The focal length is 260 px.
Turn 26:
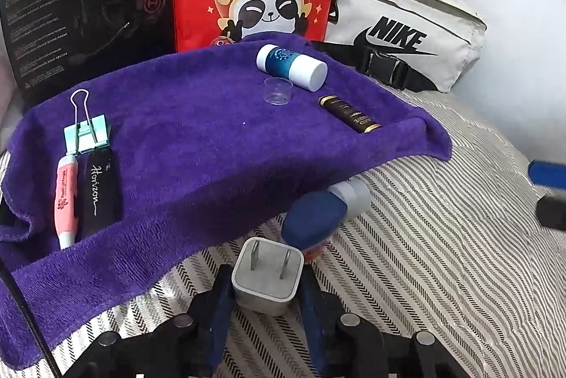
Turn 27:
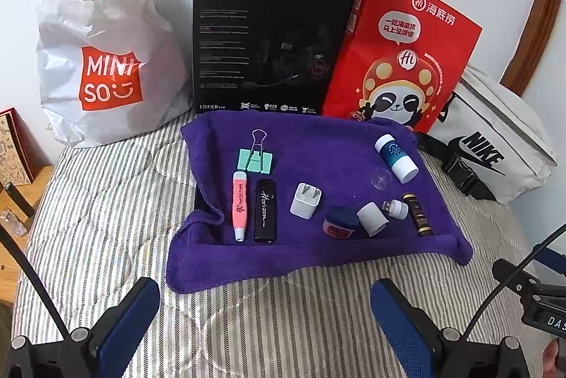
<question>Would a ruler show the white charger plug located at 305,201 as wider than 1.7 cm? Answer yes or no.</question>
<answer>yes</answer>
